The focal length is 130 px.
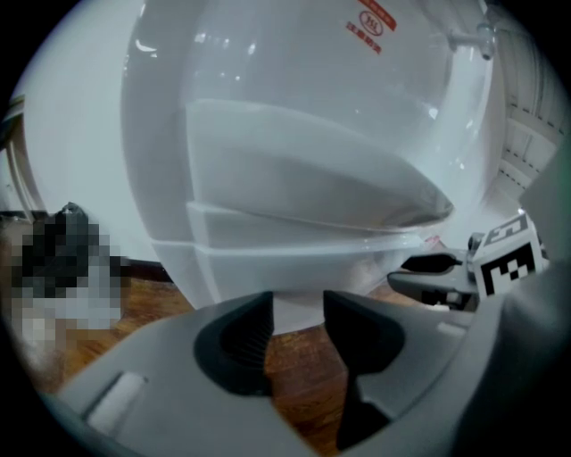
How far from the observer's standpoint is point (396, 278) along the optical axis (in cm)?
14.3

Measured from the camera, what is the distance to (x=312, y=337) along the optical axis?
1.077ft

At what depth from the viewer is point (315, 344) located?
1.034 ft

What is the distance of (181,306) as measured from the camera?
28.7 cm

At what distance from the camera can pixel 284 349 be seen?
0.29 meters

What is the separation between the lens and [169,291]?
30.1 cm
